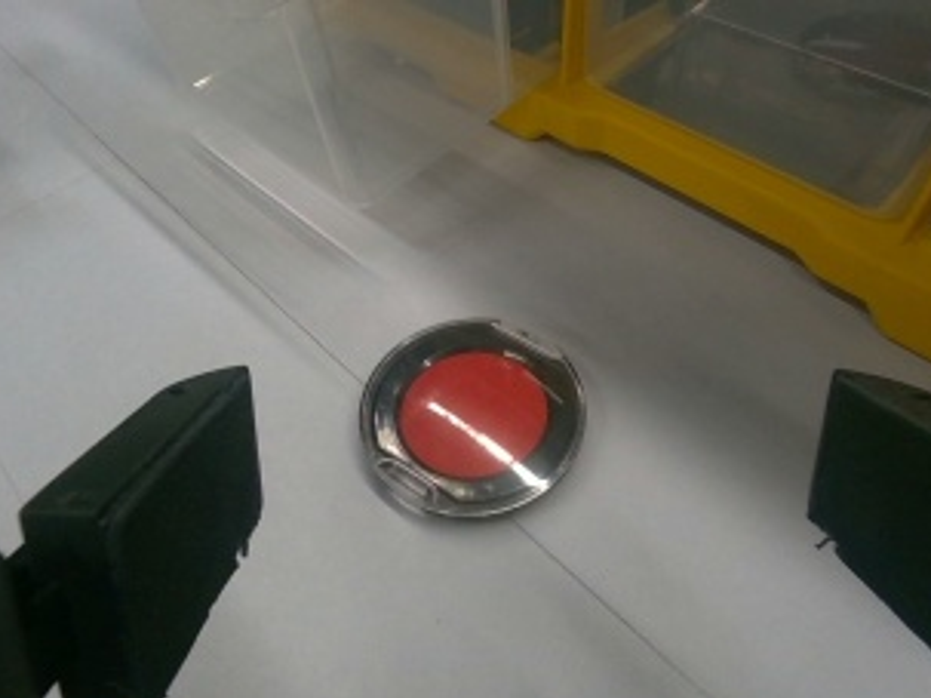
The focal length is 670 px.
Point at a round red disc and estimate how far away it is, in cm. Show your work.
Position in the image: (474, 413)
Edge pixels: (400, 415), (548, 415)
Size in the image = 548 - 400 = 148 px
True size: about 4.0 cm
Depth = focal length * true size / size in the image = 670 * 4.0 / 148 = 18.1 cm
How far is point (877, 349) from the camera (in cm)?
19.4
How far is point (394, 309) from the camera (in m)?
0.219
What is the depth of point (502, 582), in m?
0.165
